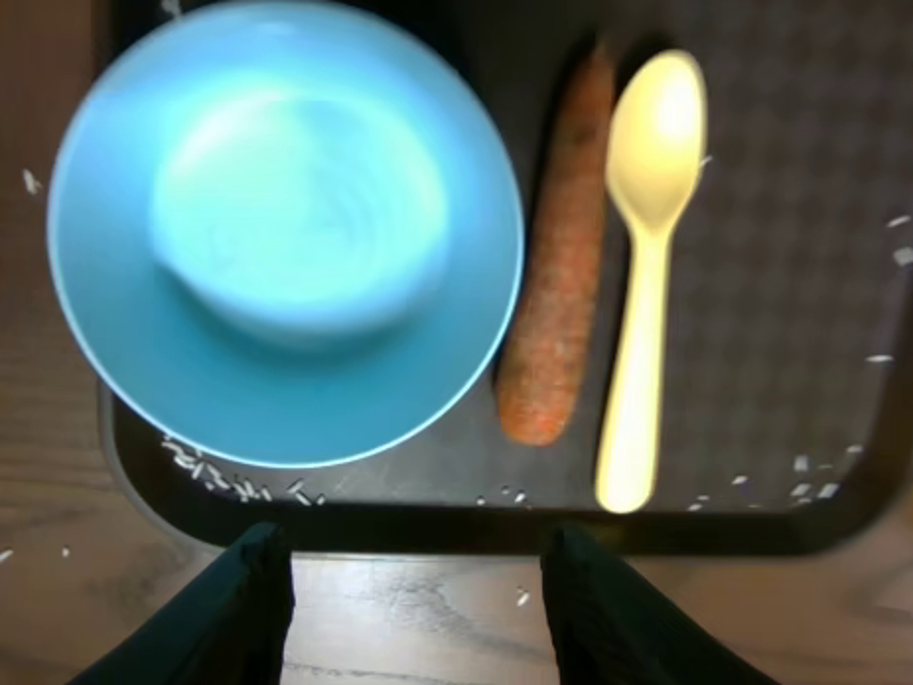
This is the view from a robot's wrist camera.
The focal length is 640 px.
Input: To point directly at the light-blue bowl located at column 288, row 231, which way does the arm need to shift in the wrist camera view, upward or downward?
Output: For pointing at the light-blue bowl, the required shift in the wrist image is up.
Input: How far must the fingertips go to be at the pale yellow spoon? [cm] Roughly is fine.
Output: Distance from the fingertips to the pale yellow spoon: 15cm.
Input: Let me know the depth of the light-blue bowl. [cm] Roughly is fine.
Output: The light-blue bowl lies at roughly 21cm from the camera.
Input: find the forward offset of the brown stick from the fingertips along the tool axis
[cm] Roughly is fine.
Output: Moving straight along its axis, the tool tip reaches the level of the brown stick after 12cm.
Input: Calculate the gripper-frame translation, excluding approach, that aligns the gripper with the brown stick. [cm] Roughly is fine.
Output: The end effector points straight at the brown stick after shifting 5cm right and 1cm up.
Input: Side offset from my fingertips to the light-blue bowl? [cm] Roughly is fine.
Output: The sideways correction needed to align the end effector with the light-blue bowl is 4cm left.
